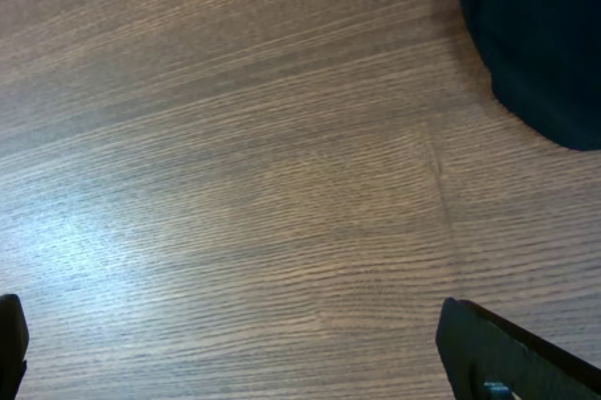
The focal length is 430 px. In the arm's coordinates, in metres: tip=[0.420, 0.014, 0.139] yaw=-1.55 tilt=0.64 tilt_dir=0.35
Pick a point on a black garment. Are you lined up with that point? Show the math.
Black garment: pixel (565, 4)
Spot straight below the gripper: (305, 267)
Gap right in the picture ~ 0.128 m
Gap up in the picture ~ 0.125 m
Picture right, in the arm's axes = (cos(yaw), sin(yaw)) = (cos(-1.55), sin(-1.55)) = (0.021, -1.000)
Picture up, in the arm's axes = (-sin(yaw), cos(yaw)) = (1.000, 0.021)
Move = gap right * picture right + gap up * picture up = 0.128 * (0.021, -1.000) + 0.125 * (1.000, 0.021) = (0.128, -0.125) m
Goal = tip + move = (0.420, 0.014) + (0.128, -0.125) = (0.548, -0.111) m
Length of the move = sqrt(0.128**2 + (-0.125)**2) = 0.179 m
Lined up (within 0.02 m)? 0.179 >= 0.02, so no
